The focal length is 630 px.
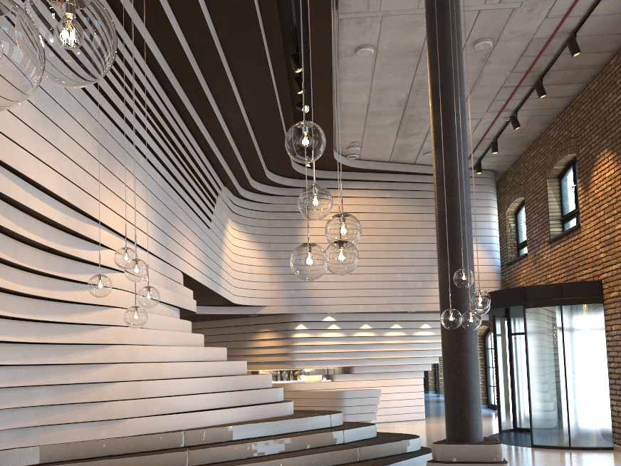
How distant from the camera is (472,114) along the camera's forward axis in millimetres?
12329

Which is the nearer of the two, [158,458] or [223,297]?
[158,458]

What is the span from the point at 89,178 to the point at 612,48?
8246mm

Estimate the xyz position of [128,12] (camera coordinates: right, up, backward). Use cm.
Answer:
(-189, 226, -681)

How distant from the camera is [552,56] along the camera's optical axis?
1021 cm

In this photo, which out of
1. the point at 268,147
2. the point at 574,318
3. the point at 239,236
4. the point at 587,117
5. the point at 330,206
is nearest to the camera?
the point at 330,206

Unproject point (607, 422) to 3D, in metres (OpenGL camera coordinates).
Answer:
(4.84, -3.06, -10.02)

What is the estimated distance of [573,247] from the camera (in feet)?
38.4

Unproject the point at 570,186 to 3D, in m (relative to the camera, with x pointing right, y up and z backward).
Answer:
(5.09, 0.89, -12.68)

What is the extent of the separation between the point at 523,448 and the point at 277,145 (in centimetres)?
711

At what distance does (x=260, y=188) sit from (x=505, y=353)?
6.38 metres

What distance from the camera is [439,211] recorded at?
6.75 meters

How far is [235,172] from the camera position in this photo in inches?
503

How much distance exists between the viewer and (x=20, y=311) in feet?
15.8

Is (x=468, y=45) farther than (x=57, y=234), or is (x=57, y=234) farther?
(x=468, y=45)

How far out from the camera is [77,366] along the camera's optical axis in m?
5.60

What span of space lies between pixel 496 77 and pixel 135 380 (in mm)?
7689

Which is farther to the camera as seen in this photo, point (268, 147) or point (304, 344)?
point (304, 344)

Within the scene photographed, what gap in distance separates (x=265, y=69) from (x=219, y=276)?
4010 mm

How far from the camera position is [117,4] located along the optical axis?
21.8 ft

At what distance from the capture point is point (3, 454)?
5072 mm

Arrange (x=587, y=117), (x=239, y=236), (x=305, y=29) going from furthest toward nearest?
(x=239, y=236), (x=587, y=117), (x=305, y=29)

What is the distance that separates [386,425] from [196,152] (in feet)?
27.1
